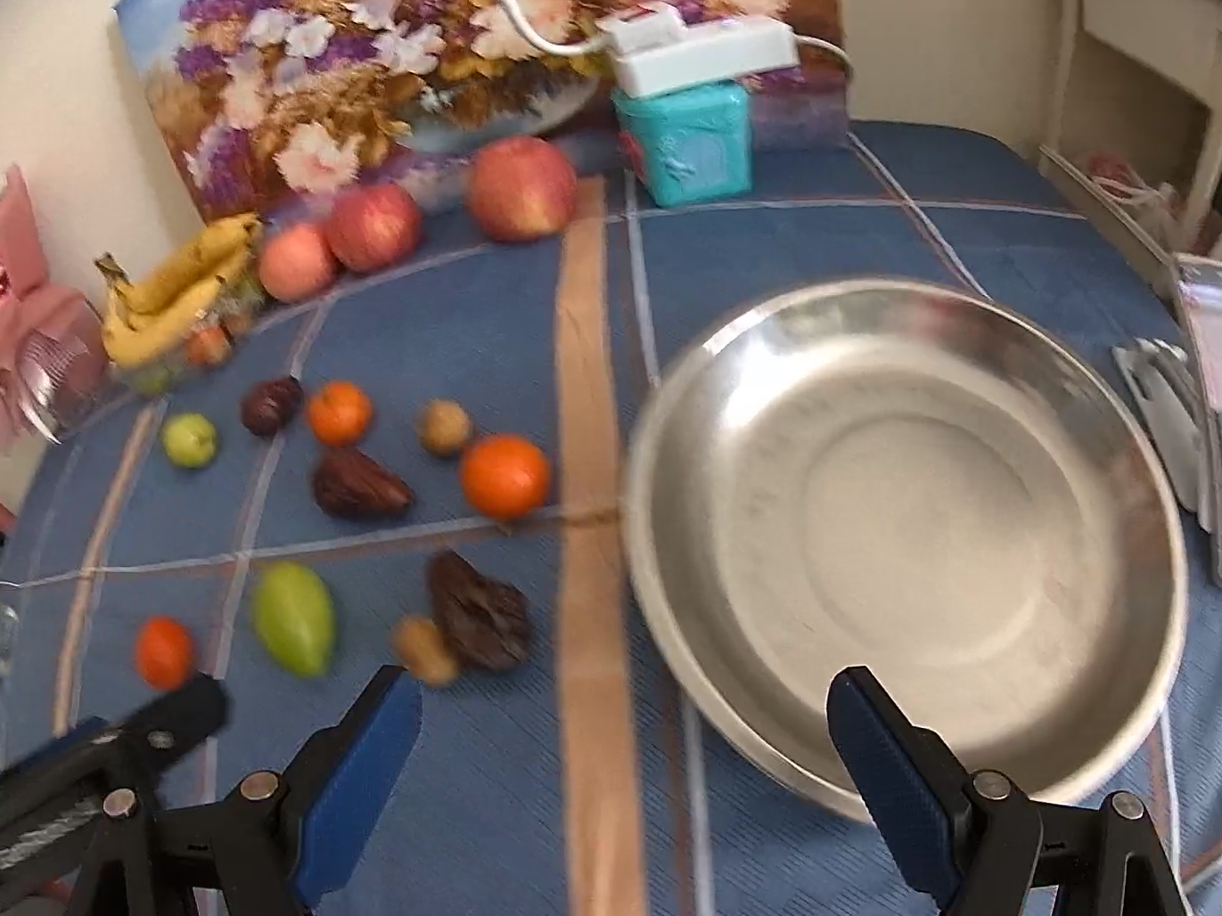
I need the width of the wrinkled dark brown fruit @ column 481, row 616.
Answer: roughly 29 mm
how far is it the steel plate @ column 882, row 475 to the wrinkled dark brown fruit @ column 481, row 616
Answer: roughly 168 mm
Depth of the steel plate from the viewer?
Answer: roughly 210 mm
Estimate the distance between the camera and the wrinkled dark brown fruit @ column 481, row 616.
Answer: roughly 180 mm
